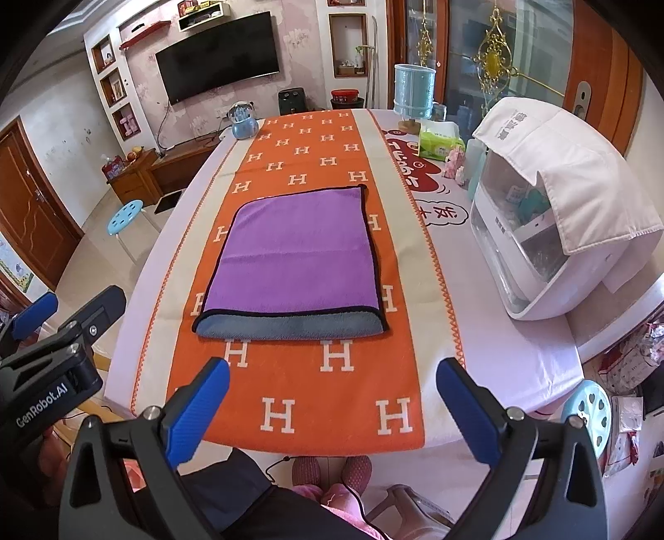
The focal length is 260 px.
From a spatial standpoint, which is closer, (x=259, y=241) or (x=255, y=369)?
(x=255, y=369)

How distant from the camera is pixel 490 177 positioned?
0.346 m

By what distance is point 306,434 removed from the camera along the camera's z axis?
0.913 feet

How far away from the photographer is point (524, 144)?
0.711 feet

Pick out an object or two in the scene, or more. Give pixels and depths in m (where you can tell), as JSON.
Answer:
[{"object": "white cloth", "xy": [556, 207]}, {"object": "tissue pack", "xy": [439, 143], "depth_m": 0.581}, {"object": "blue bucket", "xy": [413, 96], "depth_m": 0.610}]

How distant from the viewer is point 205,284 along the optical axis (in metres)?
0.424

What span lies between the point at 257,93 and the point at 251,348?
2.352m

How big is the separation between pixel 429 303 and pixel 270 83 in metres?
2.337

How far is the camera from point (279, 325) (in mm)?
358

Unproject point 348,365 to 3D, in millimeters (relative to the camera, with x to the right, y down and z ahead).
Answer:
(21, 106, 328)

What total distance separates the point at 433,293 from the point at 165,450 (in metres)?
0.390

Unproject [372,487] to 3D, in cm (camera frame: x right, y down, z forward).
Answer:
(15.3, 79.6, 76.2)

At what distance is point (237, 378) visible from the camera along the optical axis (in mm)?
324

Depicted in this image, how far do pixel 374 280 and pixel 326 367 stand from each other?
0.153 m

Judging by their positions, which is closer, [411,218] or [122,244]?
[411,218]

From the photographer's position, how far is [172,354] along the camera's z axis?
1.140 feet

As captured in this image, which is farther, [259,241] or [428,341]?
[259,241]

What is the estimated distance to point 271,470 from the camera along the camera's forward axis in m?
0.826
